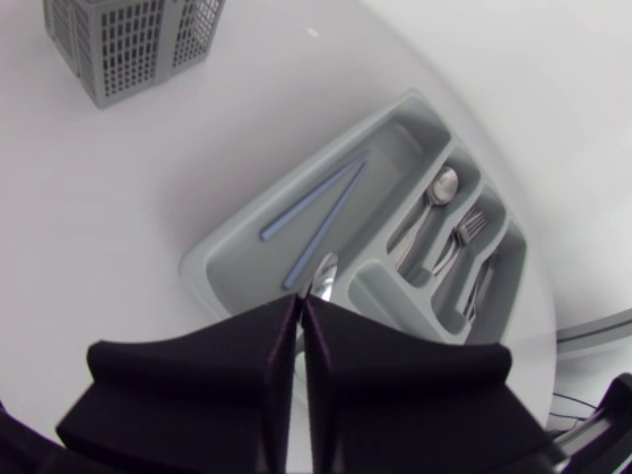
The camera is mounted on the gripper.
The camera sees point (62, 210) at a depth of 174 millimetres.
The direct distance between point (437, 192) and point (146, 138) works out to 330 millimetres.
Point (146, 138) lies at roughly 226 millimetres from the camera.
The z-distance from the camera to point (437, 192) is 351 millimetres.
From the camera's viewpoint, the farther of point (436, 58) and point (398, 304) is point (436, 58).
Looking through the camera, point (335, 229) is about 282 millimetres away.
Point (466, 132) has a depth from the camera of 509 millimetres.
